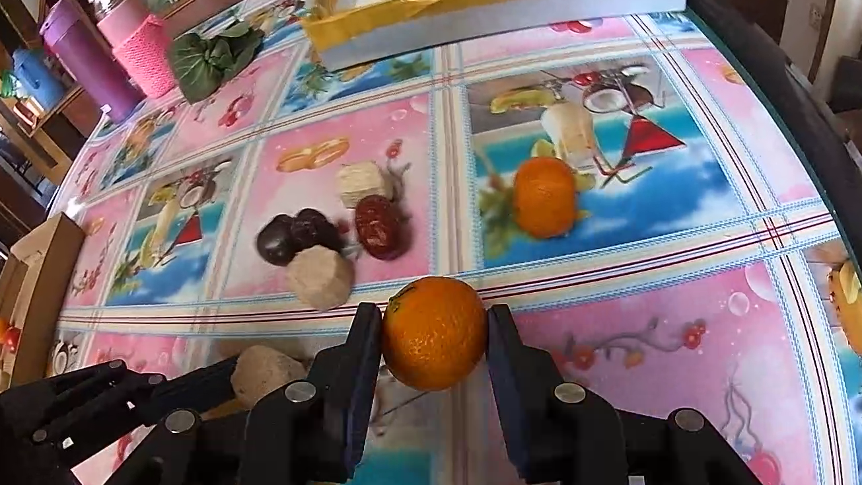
(1) What's the red date's width?
Solution: approx. 2.2 centimeters
(2) How far does the round orange citrus lie from the point of view of this shot?
Solution: approx. 10.7 centimeters
(3) So how far is the red date near (378,228) from the round orange citrus near (433,333)?
Solution: approx. 7.7 centimeters
